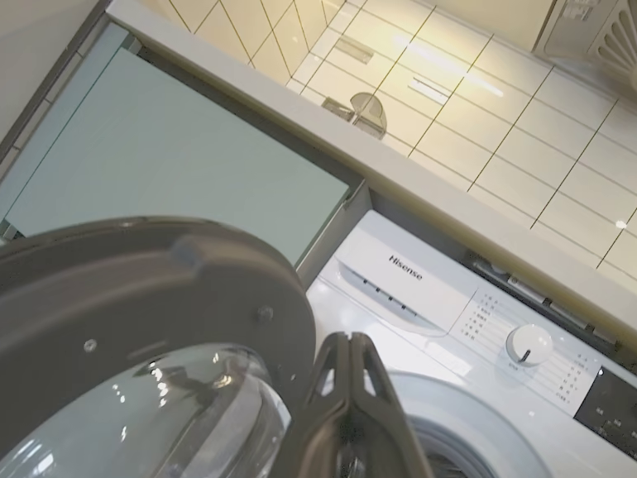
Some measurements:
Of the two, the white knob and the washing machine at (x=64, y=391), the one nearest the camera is the washing machine.
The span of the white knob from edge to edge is 0.061 meters.
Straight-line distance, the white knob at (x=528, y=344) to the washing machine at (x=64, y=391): 0.484 meters.
